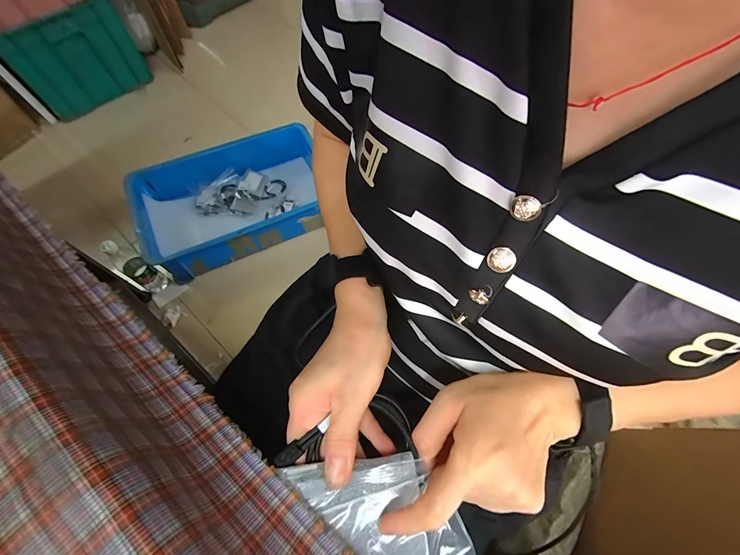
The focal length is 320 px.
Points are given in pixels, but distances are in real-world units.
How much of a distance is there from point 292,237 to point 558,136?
1.010m

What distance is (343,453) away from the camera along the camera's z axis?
0.726 ft

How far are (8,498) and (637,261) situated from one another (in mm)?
306

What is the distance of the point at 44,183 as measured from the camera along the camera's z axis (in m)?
1.132

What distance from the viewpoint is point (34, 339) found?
17.9 centimetres

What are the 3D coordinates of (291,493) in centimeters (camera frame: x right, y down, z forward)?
(-5.3, 14.5, 21.1)

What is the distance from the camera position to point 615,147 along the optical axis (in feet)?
0.475

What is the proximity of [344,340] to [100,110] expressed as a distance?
1664 mm

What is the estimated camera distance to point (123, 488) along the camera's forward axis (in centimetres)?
14.6

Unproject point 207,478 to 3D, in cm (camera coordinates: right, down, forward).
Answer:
(-10.3, 12.7, 19.9)

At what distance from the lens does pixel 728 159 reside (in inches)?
4.75

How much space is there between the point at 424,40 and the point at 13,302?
0.283m

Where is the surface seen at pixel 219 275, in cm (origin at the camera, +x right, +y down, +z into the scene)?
(-47.5, -0.6, 99.2)

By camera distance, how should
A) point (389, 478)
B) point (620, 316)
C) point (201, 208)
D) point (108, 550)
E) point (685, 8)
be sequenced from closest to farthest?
point (685, 8) → point (108, 550) → point (620, 316) → point (389, 478) → point (201, 208)

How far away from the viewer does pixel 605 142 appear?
0.148m

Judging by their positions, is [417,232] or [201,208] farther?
[201,208]

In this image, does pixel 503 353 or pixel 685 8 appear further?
pixel 503 353

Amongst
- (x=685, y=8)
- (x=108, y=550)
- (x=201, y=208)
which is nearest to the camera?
(x=685, y=8)

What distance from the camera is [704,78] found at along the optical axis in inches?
4.63

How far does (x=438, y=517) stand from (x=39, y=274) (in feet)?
1.092

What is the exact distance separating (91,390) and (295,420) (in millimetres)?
122

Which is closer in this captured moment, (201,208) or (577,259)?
(577,259)

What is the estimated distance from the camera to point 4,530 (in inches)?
5.23
